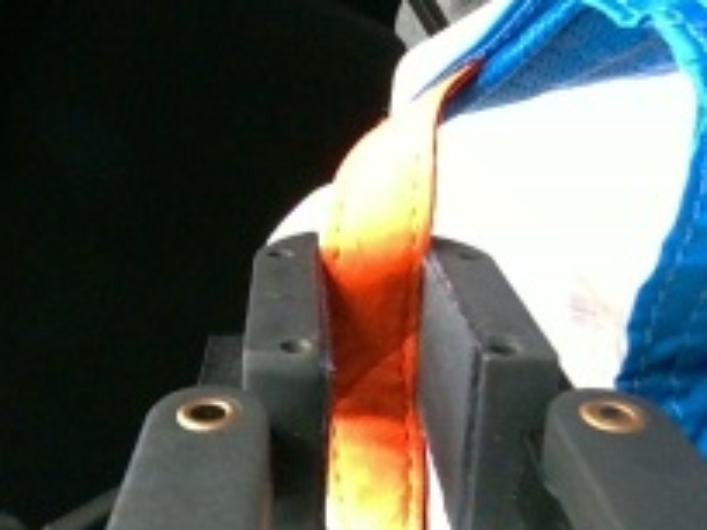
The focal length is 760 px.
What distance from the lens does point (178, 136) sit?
4.616 ft

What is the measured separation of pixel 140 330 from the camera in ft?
4.419

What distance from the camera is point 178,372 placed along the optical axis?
1.380m

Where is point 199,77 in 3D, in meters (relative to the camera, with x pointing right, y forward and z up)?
(-0.301, 1.439, 0.364)

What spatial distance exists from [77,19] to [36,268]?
0.458m

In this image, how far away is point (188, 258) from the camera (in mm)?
1403

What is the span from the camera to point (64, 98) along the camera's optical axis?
1.296m

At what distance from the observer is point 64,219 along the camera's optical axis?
1284 millimetres

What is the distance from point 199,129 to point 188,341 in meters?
0.405

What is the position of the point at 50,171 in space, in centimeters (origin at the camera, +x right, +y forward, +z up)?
(-52.9, 127.4, 16.3)

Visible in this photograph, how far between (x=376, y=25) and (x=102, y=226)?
0.799m

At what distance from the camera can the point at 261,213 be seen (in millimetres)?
1491

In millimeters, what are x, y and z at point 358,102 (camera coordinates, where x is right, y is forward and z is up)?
(8, 1638, 355)

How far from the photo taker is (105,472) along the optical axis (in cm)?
129.8

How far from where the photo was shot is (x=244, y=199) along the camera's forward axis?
1.471 meters

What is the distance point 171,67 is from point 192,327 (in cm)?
49.6

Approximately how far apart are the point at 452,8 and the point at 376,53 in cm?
37.9

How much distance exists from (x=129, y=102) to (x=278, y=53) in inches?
13.45
